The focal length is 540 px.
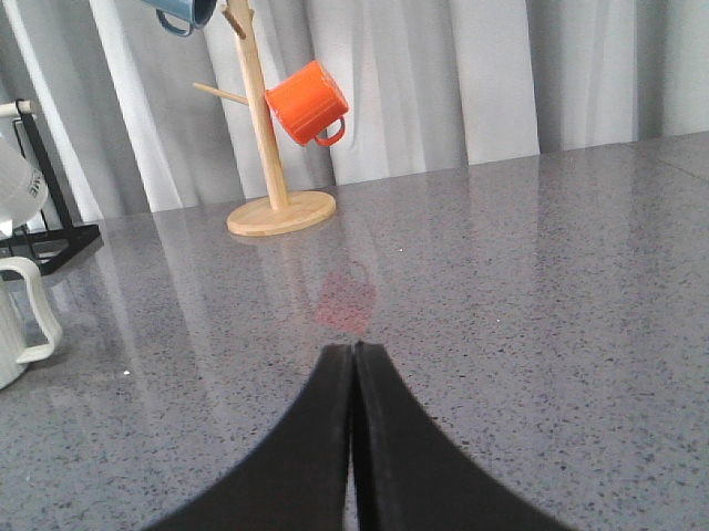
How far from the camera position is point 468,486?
0.213 feet

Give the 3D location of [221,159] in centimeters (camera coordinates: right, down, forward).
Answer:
(-18.7, -13.4, 78.8)

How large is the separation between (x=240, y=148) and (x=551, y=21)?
1.421 feet

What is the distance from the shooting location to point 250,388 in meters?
0.34

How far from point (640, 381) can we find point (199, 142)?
2.141 feet

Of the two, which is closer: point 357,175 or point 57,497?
point 57,497

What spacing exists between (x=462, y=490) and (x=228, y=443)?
259mm

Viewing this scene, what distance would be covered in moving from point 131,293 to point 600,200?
1.522 ft

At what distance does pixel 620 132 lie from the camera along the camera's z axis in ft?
2.38

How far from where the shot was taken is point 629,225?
1.575 ft

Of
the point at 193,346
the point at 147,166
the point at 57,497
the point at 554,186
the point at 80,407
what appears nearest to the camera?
the point at 57,497

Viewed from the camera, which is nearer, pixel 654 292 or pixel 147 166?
pixel 654 292

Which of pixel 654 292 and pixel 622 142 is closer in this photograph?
pixel 654 292

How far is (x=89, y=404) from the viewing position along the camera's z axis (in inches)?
13.88

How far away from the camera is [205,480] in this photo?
0.27 m

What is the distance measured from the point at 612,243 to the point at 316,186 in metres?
0.43

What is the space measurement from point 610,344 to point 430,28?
1.659 ft

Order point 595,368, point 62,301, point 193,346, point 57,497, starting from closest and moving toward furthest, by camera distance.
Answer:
point 57,497
point 595,368
point 193,346
point 62,301

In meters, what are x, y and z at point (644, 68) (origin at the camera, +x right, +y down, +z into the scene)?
(0.380, -0.239, 0.713)

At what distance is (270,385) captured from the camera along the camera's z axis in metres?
0.34

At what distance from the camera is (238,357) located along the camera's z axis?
37.7 centimetres

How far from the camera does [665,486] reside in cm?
22.7

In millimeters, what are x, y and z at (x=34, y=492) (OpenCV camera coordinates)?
(-164, 125, 285)
